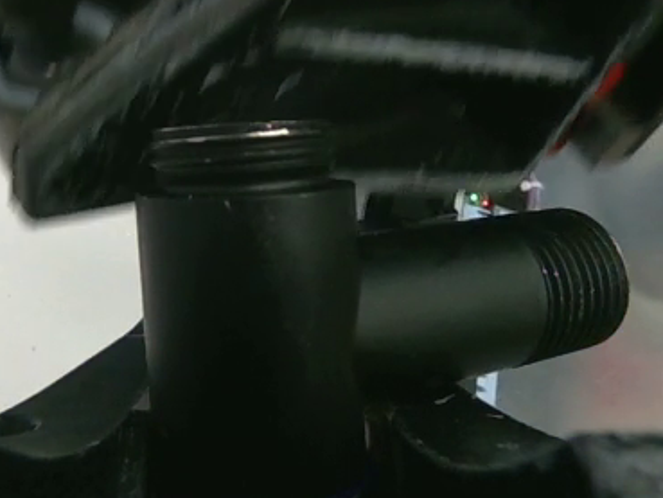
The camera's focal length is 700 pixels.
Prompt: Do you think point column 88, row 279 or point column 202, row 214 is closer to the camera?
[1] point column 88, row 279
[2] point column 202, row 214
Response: [2] point column 202, row 214

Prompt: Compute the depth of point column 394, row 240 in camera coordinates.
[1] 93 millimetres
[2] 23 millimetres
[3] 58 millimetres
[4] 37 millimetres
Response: [1] 93 millimetres

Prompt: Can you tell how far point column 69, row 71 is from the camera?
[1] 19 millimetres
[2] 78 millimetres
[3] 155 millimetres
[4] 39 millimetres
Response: [2] 78 millimetres

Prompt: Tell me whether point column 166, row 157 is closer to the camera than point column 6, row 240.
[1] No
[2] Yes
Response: [2] Yes

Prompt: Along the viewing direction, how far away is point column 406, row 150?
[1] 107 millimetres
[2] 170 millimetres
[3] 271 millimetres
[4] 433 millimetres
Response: [1] 107 millimetres

